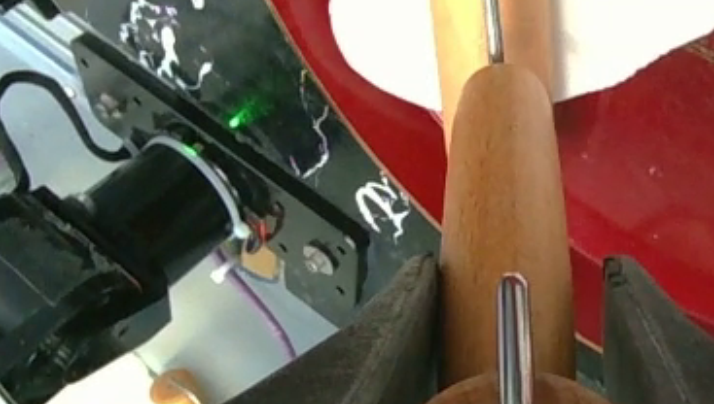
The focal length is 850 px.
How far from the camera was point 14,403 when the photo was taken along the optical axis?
38.0cm

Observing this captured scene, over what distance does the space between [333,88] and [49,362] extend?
0.583 ft

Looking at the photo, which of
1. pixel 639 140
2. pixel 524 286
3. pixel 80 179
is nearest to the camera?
pixel 524 286

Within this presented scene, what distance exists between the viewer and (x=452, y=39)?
205 millimetres

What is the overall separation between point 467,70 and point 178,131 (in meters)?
0.266

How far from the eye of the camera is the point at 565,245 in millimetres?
149

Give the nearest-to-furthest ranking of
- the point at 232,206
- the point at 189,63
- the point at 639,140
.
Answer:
1. the point at 639,140
2. the point at 189,63
3. the point at 232,206

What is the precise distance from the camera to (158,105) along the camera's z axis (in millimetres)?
456

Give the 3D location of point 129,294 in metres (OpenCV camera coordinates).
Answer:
(-0.095, 0.039, 0.396)

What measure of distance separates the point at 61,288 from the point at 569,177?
22.1cm

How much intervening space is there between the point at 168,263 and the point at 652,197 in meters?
0.251

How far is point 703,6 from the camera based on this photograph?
0.618ft

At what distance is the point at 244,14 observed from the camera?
348mm

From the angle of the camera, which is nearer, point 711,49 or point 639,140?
point 711,49

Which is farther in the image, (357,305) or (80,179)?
(80,179)

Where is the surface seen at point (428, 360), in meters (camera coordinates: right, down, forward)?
(0.011, 0.024, 0.129)

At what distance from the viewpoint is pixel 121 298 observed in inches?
15.45

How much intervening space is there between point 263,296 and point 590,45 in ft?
1.218

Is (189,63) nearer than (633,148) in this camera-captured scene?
No

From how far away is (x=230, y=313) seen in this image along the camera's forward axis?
62.4cm

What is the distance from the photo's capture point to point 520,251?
0.142 meters

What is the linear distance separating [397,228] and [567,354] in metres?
0.249

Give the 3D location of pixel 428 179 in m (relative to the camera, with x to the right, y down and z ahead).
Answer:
(0.026, -0.008, 0.292)
